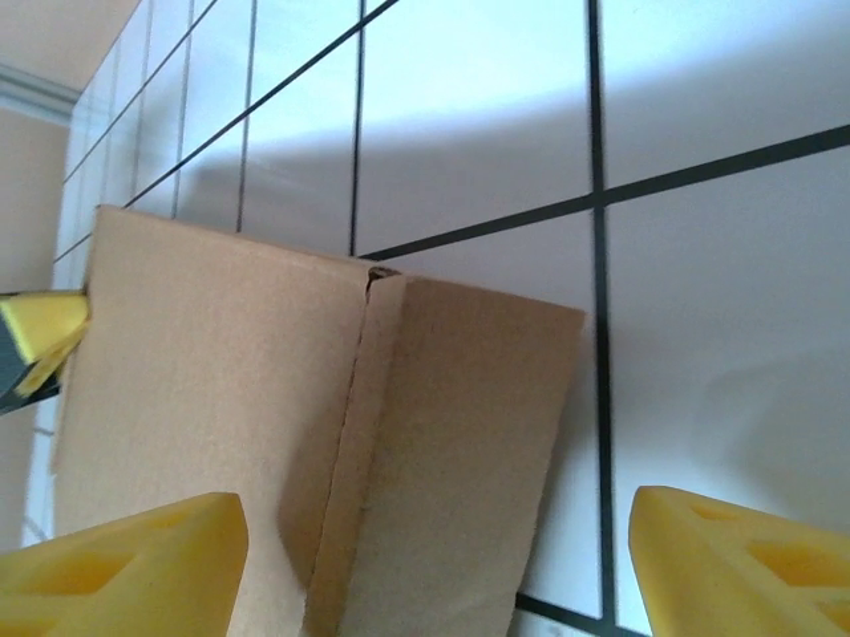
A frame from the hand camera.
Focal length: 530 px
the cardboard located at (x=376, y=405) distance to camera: 0.083m
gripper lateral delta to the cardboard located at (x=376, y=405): 0.010m left
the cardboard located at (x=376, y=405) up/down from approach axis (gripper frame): 0.024m up
